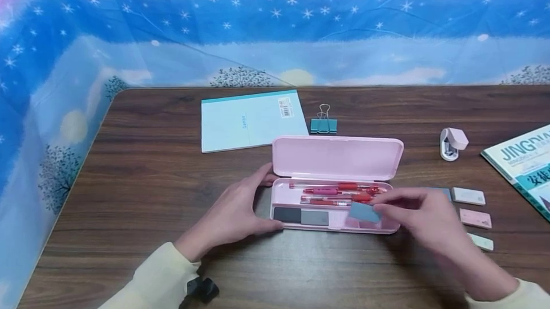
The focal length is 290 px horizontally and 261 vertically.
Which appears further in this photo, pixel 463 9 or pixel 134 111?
pixel 134 111

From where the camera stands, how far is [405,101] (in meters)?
0.61

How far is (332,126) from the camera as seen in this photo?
0.56m

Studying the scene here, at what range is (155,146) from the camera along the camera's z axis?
0.55 metres

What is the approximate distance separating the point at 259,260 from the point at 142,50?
494mm

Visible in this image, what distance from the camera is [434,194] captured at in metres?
0.38

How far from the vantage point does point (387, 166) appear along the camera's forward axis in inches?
18.72

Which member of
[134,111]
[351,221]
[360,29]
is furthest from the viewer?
[134,111]

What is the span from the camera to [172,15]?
19.22 inches

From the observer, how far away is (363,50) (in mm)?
557

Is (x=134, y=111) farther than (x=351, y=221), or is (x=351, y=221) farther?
(x=134, y=111)

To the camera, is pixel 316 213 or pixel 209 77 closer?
pixel 316 213

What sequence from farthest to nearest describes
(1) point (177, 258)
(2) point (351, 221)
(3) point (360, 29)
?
(3) point (360, 29) > (2) point (351, 221) > (1) point (177, 258)

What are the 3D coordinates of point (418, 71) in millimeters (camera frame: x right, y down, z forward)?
(306, -197, 608)

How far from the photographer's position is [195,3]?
18.43 inches

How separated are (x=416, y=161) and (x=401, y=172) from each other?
0.135 feet

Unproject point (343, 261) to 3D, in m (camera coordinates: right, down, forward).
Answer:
(0.102, 0.178, 0.446)

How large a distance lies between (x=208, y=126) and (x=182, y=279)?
0.31 m

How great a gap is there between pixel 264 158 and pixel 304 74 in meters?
0.23

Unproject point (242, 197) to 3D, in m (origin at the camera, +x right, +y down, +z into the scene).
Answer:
(-0.046, 0.065, 0.402)

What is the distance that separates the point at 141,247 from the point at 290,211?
0.800 feet

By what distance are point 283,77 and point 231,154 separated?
224 mm

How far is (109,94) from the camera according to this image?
678 mm
